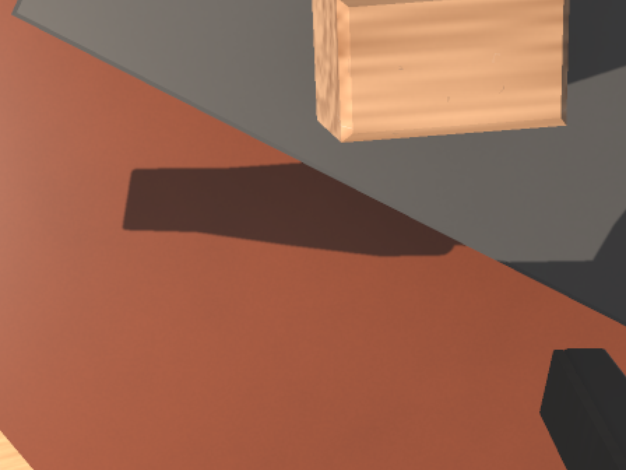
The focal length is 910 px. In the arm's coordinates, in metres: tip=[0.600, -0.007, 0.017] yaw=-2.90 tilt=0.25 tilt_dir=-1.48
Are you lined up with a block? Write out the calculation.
Block: pixel (442, 59)
Spot straight below the gripper: (196, 262)
Gap right in the picture ≈ 0.031 m
Gap up in the picture ≈ 0.048 m
Picture right, in the arm's axes = (cos(yaw), sin(yaw)) = (cos(-2.90), sin(-2.90)) = (-0.971, -0.239)
Picture up, in the arm's axes = (-sin(yaw), cos(yaw)) = (0.239, -0.971)
Move = gap right * picture right + gap up * picture up = 0.031 * (-0.971, -0.239) + 0.048 * (0.239, -0.971) = (-0.019, -0.054) m
New position = tip + move = (0.600, -0.007) + (-0.019, -0.054) = (0.581, -0.061) m
Length of the move = sqrt((-0.019)^2 + (-0.054)^2) = 0.057 m
Lined up (within 0.02 m)? 0.057 >= 0.02, so no
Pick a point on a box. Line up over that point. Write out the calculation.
Box: pixel (541, 203)
Spot straight below the gripper: (196, 262)
Gap right in the picture ≈ 0.058 m
Gap up in the picture ≈ 0.022 m
Picture right, in the arm's axes = (cos(yaw), sin(yaw)) = (cos(-2.90), sin(-2.90)) = (-0.971, -0.239)
Picture up, in the arm's axes = (-sin(yaw), cos(yaw)) = (0.239, -0.971)
Move = gap right * picture right + gap up * picture up = 0.058 * (-0.971, -0.239) + 0.022 * (0.239, -0.971) = (-0.051, -0.035) m
New position = tip + move = (0.600, -0.007) + (-0.051, -0.035) = (0.549, -0.042) m
Length of the move = sqrt((-0.051)^2 + (-0.035)^2) = 0.062 m
Lined up to begin with (within 0.02 m)? 0.062 >= 0.02, so no
